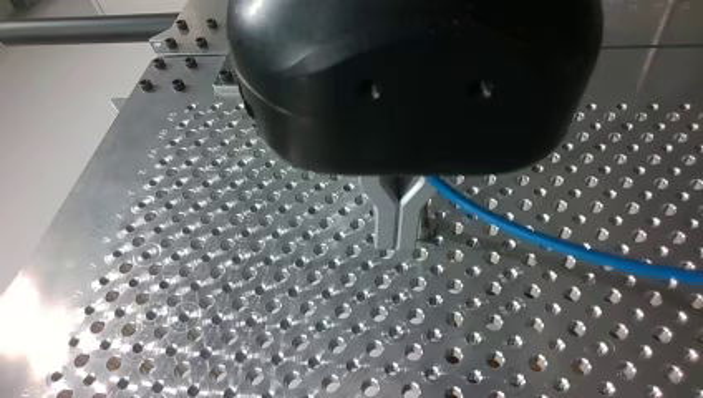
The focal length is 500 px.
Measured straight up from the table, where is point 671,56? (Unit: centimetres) 0.0 cm
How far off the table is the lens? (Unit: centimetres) 25.1 cm
